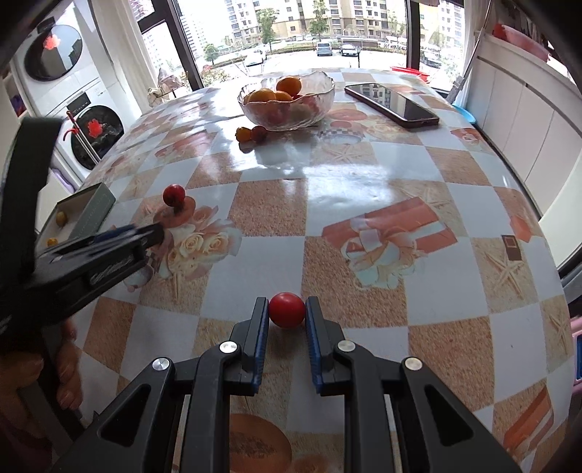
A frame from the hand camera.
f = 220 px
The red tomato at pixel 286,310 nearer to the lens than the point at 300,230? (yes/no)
yes
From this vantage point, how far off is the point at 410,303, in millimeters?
approx. 119 millimeters
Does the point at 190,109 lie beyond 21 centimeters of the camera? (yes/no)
yes
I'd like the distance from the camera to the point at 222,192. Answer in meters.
approx. 0.202 meters
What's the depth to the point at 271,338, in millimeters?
approx. 124 millimeters
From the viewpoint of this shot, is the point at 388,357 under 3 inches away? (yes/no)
no
